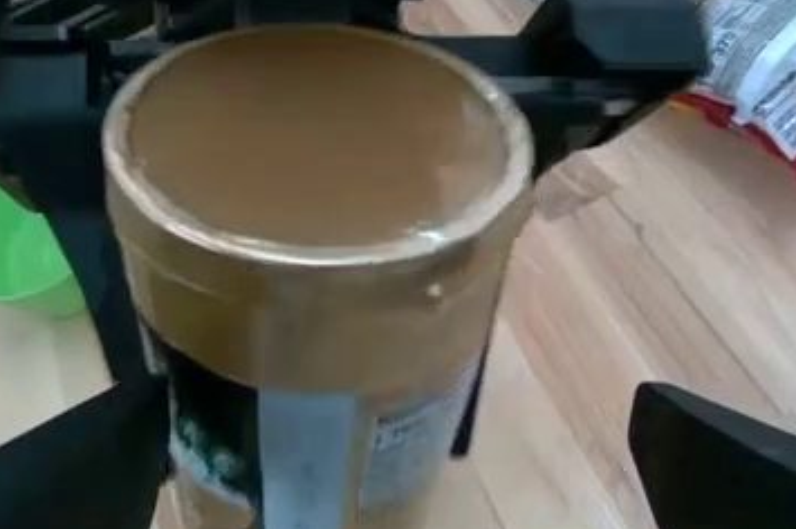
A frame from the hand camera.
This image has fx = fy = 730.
<question>Give the two-axis move, ignoring depth, that centers the gripper on the jar at (317, 305). Use mm. Just the number. Positive means right and down.</question>
<answer>(-13, -23)</answer>
<question>I'd like the distance from the camera to the jar at (317, 305). Use mm. Just the number.</question>
<answer>87</answer>
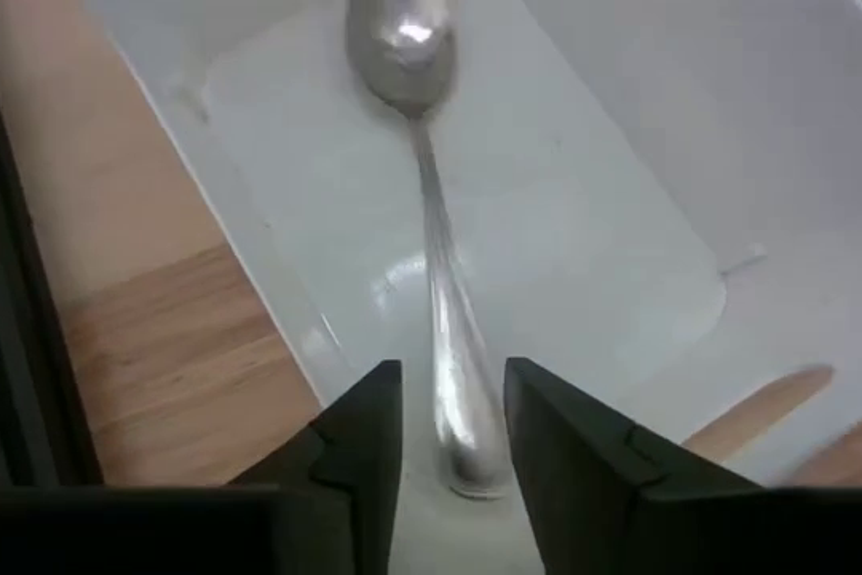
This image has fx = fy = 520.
<question>Give the two-axis move, ignoring depth, that centers the gripper on the white tray at (620, 190). Use mm. Just the number. Use signs: + is right and down.</question>
<answer>(+63, -27)</answer>
<question>I'd like the distance from the camera to the white tray at (620, 190). Use mm. Just the number.</question>
<answer>183</answer>
